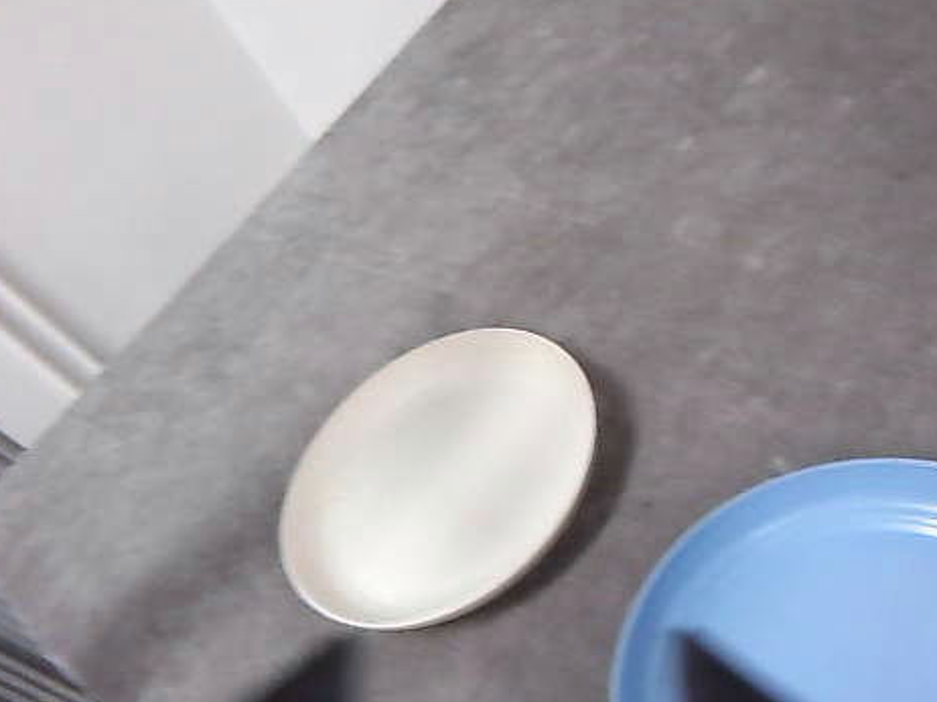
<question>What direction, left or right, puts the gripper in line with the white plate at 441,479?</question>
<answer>Left</answer>
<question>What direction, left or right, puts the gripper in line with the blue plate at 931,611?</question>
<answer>Right</answer>
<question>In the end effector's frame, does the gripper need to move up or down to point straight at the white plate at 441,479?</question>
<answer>Down</answer>
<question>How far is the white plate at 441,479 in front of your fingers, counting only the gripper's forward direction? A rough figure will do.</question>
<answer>Approximately 38 centimetres</answer>
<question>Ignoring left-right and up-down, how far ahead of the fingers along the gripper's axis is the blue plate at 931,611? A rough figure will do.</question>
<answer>Approximately 21 centimetres</answer>
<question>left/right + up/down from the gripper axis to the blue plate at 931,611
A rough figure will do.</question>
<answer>Right by 17 centimetres and down by 12 centimetres</answer>
